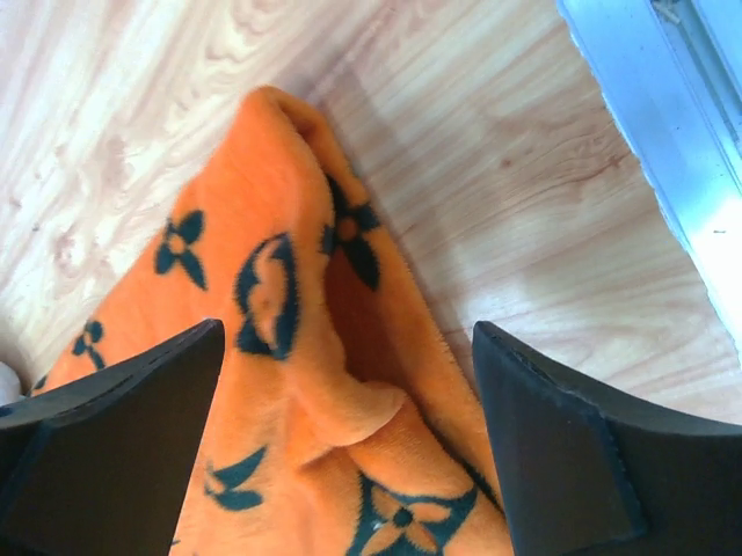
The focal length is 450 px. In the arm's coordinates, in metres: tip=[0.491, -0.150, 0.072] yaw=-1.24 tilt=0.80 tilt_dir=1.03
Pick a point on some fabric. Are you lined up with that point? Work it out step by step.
Fabric: at (310, 277)
Going straight down, the gripper lands at: (403, 302)
Gap right in the picture ≈ -0.023 m
Gap up in the picture ≈ 0.014 m
Picture right, in the arm's axes = (cos(yaw), sin(yaw)) = (cos(-1.24), sin(-1.24)) = (0.325, -0.946)
Picture up, in the arm's axes = (-sin(yaw), cos(yaw)) = (0.946, 0.325)
Move = gap right × picture right + gap up × picture up = -0.023 × (0.325, -0.946) + 0.014 × (0.946, 0.325) = (0.006, 0.026) m
Target = tip + move = (0.491, -0.150) + (0.006, 0.026) = (0.497, -0.124) m
Distance to move = √(0.006² + 0.026²) = 0.027 m
Lined up (within 0.02 m)? 0.027 ≥ 0.02, so no
